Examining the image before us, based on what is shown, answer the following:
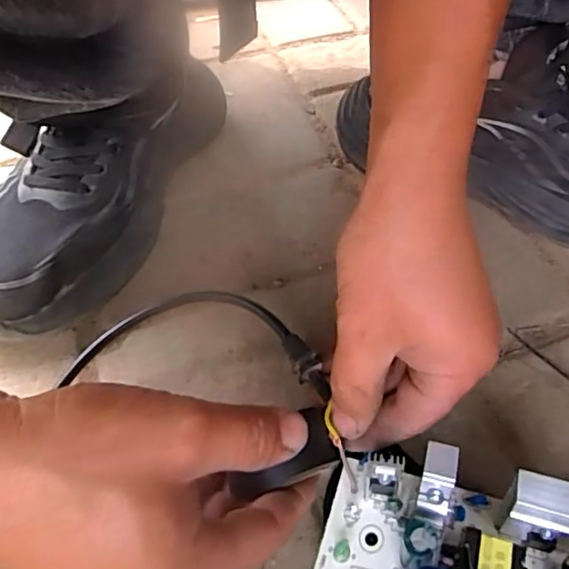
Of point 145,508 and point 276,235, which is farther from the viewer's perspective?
point 276,235

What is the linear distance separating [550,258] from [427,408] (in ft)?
0.663

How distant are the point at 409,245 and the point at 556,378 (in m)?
0.165

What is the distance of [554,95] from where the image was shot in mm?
327

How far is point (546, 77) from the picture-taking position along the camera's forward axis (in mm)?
328

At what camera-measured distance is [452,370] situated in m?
0.218

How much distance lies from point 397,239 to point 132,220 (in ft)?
0.767

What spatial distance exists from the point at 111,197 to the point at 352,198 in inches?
6.83

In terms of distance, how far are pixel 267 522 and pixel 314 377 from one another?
72mm

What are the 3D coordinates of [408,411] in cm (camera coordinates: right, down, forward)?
(5.3, 5.2, 23.8)

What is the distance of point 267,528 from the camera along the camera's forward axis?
225 millimetres

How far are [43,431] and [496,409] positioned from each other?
0.737ft

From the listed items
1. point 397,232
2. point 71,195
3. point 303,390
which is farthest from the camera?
point 71,195

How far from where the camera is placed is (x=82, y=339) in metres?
0.379

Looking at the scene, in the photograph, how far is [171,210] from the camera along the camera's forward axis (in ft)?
1.439

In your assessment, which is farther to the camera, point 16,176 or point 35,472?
point 16,176

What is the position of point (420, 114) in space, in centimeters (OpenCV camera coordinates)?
(5.3, -6.6, 20.6)

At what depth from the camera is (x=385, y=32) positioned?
0.224 meters

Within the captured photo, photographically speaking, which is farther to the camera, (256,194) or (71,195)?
(256,194)

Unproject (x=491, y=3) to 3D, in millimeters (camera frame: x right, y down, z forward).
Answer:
(82, -112, 202)

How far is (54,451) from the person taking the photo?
191 mm

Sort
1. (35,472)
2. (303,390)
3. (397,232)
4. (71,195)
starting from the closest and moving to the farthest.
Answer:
(35,472) → (397,232) → (303,390) → (71,195)

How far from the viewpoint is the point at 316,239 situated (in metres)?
0.404
